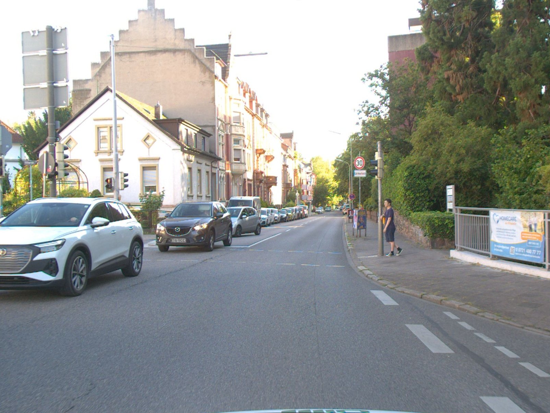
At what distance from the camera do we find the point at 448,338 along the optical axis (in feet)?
22.1

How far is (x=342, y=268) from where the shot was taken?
1414cm

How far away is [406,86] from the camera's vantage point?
33059mm

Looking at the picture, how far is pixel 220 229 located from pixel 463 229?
8647 mm

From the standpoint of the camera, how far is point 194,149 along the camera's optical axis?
43810 mm

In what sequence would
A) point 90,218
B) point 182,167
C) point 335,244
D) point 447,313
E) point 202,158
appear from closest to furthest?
point 447,313, point 90,218, point 335,244, point 182,167, point 202,158

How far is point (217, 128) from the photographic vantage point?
53687 mm

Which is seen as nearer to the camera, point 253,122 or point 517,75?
point 517,75

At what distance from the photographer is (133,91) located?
5410 cm

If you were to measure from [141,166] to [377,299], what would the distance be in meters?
34.9

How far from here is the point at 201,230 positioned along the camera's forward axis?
18.5m

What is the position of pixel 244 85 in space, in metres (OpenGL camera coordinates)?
(-3.67, 13.92, -67.44)

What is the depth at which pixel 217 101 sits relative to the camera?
53.8 meters

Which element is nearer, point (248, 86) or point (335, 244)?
point (335, 244)

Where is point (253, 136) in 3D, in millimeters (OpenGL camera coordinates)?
(-2868, 8813, -73674)

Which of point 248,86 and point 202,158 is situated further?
point 248,86

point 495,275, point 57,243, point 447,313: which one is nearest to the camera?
point 447,313

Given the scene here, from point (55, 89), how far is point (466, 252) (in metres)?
13.7

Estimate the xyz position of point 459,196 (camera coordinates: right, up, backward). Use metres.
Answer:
(7.44, 0.41, -22.11)

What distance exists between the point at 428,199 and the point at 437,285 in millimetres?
12175

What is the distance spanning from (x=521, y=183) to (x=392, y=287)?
7469 mm

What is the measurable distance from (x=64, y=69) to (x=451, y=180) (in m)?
14.5

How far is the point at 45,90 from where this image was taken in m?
18.5
